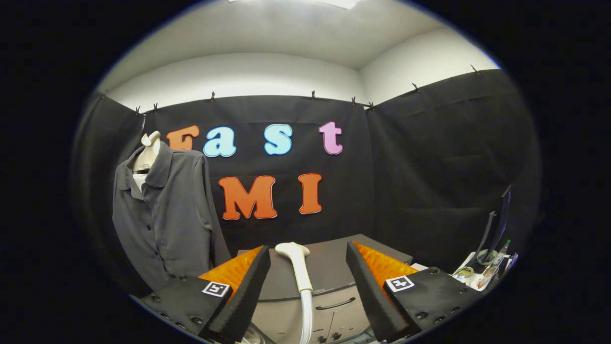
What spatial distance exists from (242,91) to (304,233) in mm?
1409

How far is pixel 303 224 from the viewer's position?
1135 mm

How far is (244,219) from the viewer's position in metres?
0.991

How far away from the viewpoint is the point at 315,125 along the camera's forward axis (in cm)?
120.5

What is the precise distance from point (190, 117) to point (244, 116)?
0.433 m

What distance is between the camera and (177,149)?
2.676 feet

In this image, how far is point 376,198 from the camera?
1.316 metres

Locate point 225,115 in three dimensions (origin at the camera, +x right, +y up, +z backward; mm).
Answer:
(-574, 472, -980)

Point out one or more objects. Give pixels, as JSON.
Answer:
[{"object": "dark grey button-up shirt", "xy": [168, 219]}, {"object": "cluttered white tray", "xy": [483, 271]}, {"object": "pale mannequin torso", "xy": [148, 149]}, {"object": "grey cabinet", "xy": [328, 298]}]

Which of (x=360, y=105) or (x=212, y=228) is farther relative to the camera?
(x=360, y=105)

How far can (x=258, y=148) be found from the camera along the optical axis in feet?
3.481

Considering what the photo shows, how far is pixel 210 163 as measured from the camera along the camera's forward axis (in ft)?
3.036

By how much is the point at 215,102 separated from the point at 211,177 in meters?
0.642

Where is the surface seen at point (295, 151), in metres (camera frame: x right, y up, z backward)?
(-0.075, 0.173, -1.146)

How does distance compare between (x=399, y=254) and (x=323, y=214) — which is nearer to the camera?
(x=399, y=254)

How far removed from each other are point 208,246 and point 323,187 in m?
0.964

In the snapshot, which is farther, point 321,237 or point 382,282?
point 321,237

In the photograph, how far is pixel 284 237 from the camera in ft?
3.537
